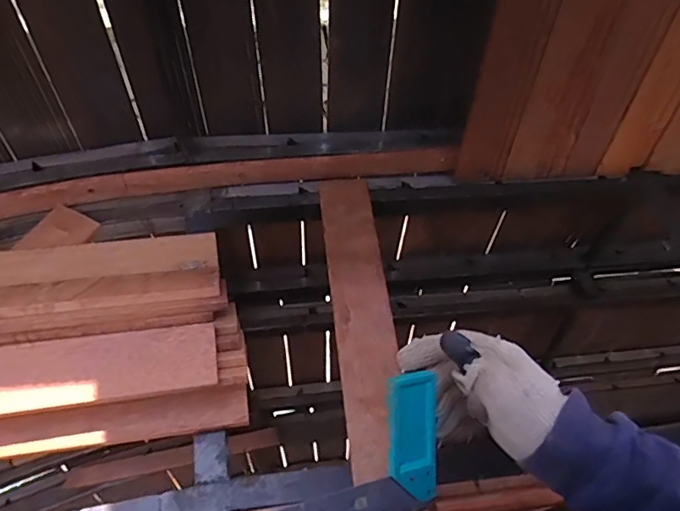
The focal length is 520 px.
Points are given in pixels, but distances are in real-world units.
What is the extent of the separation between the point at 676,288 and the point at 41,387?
39.23 inches

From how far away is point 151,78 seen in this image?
1.978ft

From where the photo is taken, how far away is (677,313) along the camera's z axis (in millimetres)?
1012

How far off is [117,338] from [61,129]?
0.298m

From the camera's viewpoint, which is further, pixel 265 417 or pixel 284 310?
pixel 265 417

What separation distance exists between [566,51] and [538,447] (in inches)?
16.98

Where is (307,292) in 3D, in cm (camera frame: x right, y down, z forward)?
(-5.4, 6.1, 87.0)

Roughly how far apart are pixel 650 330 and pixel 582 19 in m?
0.748

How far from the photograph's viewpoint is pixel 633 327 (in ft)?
3.501

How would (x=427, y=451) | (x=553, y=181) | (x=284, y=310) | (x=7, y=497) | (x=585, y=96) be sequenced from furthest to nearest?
(x=7, y=497) > (x=284, y=310) > (x=553, y=181) > (x=585, y=96) > (x=427, y=451)

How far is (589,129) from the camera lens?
669 mm

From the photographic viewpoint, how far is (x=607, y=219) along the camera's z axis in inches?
32.63

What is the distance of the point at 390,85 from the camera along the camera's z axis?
676 mm

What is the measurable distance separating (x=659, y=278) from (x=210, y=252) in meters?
0.790

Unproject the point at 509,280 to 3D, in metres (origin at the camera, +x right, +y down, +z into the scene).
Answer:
(0.294, 0.043, 0.909)

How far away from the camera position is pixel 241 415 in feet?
1.731

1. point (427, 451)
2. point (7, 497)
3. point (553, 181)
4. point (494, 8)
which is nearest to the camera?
point (427, 451)

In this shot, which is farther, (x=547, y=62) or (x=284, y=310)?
(x=284, y=310)

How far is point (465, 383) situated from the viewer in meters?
0.409

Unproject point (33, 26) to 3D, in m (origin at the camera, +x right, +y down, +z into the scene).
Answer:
(-0.327, -0.244, 0.559)

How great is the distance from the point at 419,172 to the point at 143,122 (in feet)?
1.195

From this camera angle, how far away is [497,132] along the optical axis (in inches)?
26.69

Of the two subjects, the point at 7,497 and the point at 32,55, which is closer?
the point at 32,55
